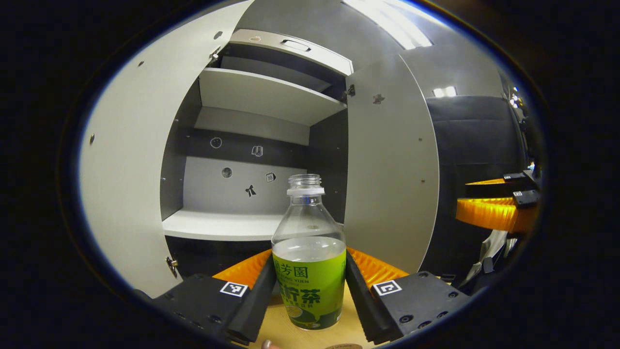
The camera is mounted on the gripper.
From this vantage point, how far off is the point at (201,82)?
29.9 centimetres
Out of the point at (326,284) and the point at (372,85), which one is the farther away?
The point at (372,85)
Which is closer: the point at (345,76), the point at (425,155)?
The point at (425,155)
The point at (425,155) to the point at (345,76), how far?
48.1 centimetres
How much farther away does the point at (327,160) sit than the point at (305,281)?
47.2 centimetres
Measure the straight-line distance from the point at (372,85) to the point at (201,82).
53.3 centimetres
